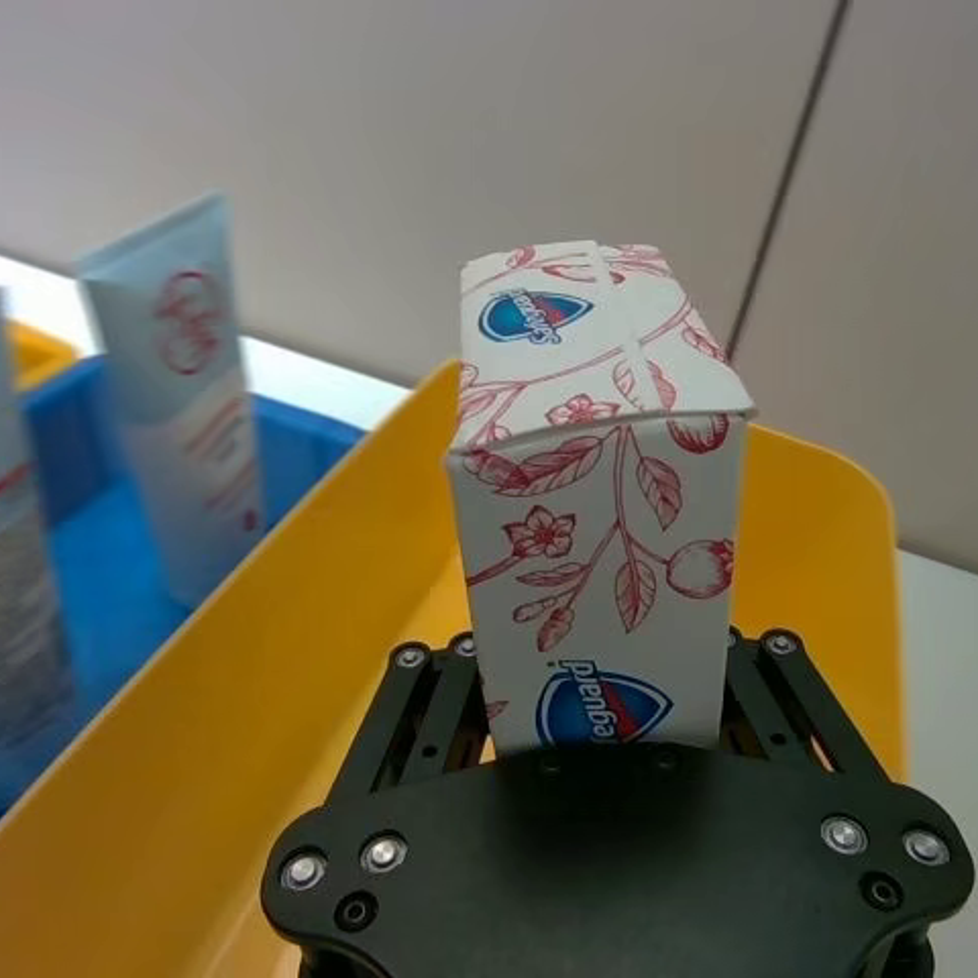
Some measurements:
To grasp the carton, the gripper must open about 3.6 centimeters.
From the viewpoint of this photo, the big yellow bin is 26.1 centimeters away.
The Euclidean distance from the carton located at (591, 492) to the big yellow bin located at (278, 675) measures 19.9 centimeters.
